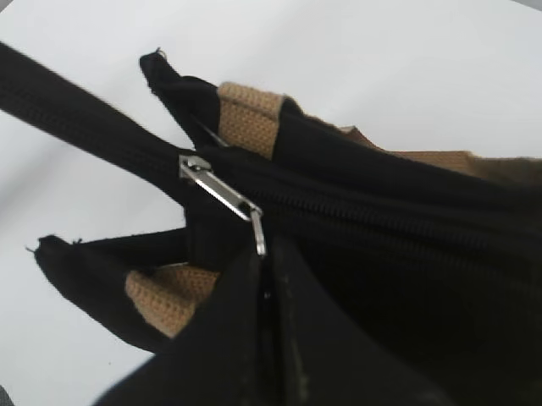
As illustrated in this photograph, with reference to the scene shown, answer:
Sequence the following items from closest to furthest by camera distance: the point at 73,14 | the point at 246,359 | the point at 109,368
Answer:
1. the point at 246,359
2. the point at 109,368
3. the point at 73,14

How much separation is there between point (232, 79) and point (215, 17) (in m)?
0.088

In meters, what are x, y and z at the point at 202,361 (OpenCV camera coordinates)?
(-0.011, 0.027, 0.065)

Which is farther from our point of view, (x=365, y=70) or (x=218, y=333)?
(x=365, y=70)

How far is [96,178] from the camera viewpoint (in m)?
0.428

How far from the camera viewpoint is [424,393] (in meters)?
0.056

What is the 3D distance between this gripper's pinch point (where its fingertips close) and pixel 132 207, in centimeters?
31.2

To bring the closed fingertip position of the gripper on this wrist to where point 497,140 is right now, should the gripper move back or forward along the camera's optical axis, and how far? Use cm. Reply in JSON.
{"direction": "forward", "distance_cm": 20.2}

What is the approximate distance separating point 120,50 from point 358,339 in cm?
48.8

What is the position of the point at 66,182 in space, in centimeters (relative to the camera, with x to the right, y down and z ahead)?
(-21.5, -0.6, 43.7)

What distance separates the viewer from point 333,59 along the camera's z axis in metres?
0.398

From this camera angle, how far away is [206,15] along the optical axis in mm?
463

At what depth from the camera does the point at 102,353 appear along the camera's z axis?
35.9 centimetres

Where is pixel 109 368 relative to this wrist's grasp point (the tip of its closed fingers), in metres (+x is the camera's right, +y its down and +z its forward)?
(-0.136, 0.127, 0.231)

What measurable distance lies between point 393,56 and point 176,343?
0.365m

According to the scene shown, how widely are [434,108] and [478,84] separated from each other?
0.039m

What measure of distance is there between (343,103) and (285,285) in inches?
12.15

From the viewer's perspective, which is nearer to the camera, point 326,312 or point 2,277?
point 326,312

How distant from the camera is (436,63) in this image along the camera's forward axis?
1.200 feet

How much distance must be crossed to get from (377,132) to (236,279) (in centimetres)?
29.1

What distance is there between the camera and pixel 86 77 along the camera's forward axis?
1.581 ft

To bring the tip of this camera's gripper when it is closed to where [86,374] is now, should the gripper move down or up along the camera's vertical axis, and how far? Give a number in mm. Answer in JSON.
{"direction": "down", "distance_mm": 134}

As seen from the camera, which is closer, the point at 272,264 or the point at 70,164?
the point at 272,264

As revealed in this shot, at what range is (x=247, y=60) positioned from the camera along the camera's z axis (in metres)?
0.426

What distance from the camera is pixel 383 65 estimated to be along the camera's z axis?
0.381 meters

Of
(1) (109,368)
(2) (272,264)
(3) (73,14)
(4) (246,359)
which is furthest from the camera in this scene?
(3) (73,14)

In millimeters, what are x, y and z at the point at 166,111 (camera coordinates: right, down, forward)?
(-111, -80, 433)
